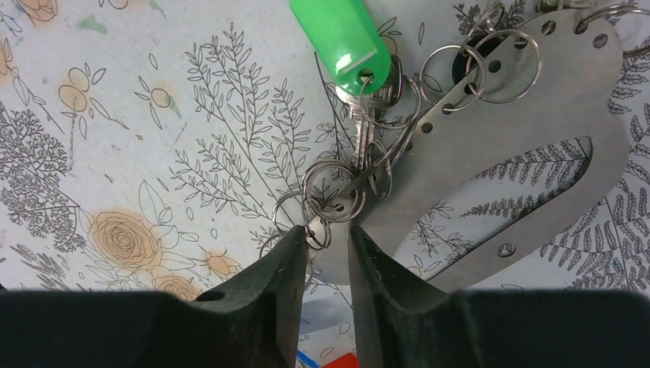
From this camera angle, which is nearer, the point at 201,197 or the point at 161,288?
the point at 201,197

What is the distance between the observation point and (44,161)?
168 mm

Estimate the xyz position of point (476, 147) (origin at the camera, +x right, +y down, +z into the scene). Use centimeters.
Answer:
(6.0, -1.5, 13.5)

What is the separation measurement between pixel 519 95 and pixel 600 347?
11.4cm

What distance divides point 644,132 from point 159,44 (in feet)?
0.614

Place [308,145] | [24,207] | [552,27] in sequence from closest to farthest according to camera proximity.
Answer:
[552,27]
[308,145]
[24,207]

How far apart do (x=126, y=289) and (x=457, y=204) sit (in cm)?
19.3

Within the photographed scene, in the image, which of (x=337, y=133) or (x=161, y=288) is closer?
(x=337, y=133)

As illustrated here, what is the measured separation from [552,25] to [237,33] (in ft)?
0.361

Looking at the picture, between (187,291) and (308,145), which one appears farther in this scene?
(187,291)

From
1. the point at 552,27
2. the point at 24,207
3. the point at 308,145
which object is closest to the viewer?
the point at 552,27

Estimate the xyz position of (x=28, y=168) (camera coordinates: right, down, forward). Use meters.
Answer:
(-0.149, -0.008, 0.172)

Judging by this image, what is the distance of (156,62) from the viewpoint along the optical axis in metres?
0.139

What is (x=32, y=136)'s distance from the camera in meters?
0.163

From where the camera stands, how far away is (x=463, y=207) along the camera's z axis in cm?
14.9

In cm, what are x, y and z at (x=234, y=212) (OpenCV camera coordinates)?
(-4.4, 1.4, 16.7)

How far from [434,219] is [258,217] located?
0.270 ft

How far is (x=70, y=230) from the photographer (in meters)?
0.187

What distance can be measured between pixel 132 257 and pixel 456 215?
17.2 centimetres

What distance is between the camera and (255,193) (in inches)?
6.30

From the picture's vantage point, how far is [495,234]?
153 mm

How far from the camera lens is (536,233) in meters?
0.148

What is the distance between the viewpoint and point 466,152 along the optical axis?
13.6 cm
